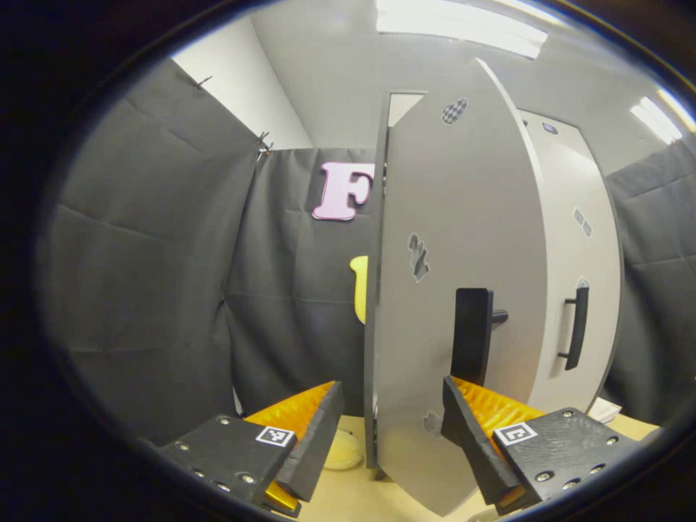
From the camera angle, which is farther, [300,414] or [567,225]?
[567,225]

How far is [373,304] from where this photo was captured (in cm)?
35.5

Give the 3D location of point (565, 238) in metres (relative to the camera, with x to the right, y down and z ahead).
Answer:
(0.342, -0.045, 0.248)

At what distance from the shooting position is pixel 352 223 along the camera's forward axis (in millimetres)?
932

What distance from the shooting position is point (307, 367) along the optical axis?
0.805m

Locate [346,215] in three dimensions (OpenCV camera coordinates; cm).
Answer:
(-1.1, -21.3, 94.8)

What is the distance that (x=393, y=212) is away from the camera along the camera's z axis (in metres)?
0.350

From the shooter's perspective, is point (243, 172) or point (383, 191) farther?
point (243, 172)

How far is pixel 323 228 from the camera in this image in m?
0.935

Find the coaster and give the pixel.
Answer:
(345, 451)

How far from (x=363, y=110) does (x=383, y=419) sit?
256.3 centimetres

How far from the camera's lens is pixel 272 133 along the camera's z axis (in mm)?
1623

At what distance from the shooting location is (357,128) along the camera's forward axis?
2.210 m

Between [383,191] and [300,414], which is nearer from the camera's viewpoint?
[300,414]

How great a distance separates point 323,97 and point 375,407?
98.78 inches

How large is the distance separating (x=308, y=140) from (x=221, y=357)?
2.617m

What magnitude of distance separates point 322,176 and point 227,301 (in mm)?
742

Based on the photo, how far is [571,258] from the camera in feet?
0.793
